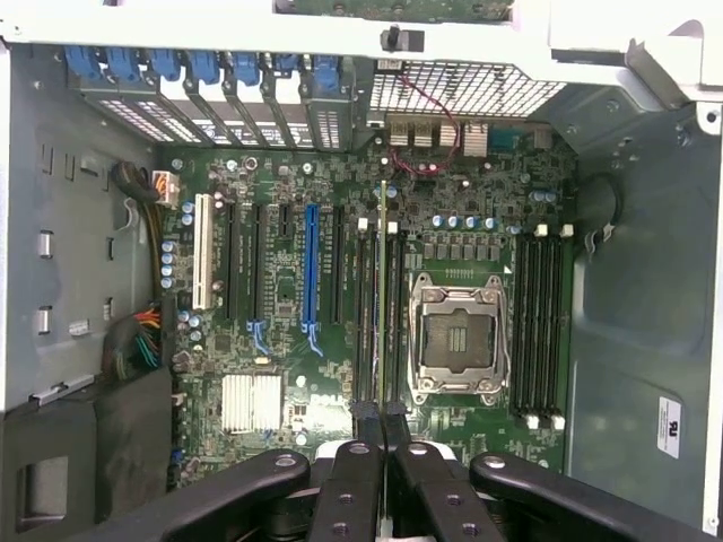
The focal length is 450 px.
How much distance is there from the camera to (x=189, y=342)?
348mm

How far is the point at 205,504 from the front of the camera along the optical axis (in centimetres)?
8.4

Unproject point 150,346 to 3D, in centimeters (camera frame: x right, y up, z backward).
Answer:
(-15.0, -5.0, -31.6)

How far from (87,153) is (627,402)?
14.50 inches

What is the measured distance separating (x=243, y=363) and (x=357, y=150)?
19.0 centimetres

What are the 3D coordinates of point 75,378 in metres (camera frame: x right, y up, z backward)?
(-0.162, -0.058, -0.250)

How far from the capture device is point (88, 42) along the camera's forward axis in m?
0.196

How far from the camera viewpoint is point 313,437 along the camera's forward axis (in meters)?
0.352

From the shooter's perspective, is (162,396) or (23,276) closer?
(23,276)

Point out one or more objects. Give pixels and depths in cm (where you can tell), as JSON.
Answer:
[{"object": "ram", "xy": [383, 283]}, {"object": "empty processor socket", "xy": [454, 340], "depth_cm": 35.2}]

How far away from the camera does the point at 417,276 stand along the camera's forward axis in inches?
13.89

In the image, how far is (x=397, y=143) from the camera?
333 millimetres

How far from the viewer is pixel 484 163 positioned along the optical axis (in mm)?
353

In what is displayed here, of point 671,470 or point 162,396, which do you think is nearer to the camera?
point 671,470

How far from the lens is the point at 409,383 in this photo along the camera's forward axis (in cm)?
35.3

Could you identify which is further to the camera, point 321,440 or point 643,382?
point 321,440

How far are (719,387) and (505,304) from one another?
0.158 metres

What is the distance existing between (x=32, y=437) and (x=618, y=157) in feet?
1.218
